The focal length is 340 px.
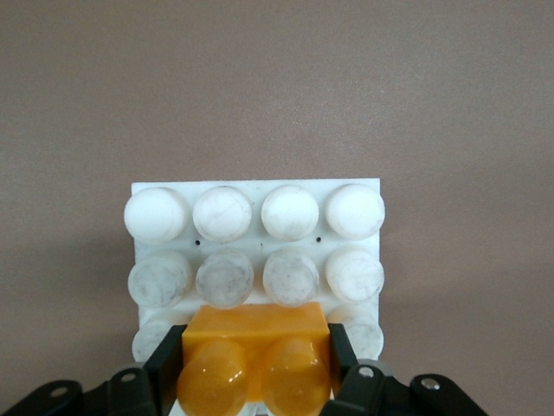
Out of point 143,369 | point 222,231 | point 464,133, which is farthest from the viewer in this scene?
point 464,133

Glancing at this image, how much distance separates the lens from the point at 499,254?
18.5cm

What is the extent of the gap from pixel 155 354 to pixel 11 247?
0.361ft

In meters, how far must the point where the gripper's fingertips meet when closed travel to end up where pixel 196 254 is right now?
0.052

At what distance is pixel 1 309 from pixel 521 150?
11.50 inches

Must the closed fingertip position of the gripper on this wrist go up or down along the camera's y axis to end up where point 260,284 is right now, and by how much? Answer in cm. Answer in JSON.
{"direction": "up", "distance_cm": 2.5}

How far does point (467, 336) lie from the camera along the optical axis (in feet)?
0.616

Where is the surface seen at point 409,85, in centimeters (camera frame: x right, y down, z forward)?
(6.8, -6.6, 17.5)

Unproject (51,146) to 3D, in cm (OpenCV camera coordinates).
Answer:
(-11.7, -3.4, 17.1)

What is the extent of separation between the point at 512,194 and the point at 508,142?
28 mm

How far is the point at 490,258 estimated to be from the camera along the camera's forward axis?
0.185m

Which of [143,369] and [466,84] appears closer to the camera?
[143,369]

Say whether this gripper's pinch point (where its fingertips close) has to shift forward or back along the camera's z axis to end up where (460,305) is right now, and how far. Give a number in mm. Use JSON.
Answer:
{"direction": "forward", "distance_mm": 22}

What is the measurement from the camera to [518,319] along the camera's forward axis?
0.617ft

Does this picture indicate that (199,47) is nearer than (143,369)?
No

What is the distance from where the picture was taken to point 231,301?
0.159 m

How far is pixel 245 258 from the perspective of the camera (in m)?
0.165

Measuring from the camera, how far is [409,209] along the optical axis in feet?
0.592

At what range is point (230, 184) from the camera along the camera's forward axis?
0.174 meters

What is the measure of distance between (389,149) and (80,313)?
18.7cm

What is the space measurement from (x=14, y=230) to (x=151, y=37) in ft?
0.402

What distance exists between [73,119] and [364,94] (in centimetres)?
15.1

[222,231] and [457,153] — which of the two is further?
[457,153]

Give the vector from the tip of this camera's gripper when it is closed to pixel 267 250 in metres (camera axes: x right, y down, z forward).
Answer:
(0.004, -0.043, 0.008)

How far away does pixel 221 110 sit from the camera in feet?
0.567

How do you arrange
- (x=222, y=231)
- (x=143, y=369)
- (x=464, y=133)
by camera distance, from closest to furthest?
(x=143, y=369), (x=222, y=231), (x=464, y=133)

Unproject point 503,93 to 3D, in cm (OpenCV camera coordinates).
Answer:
(12.0, -6.3, 17.8)
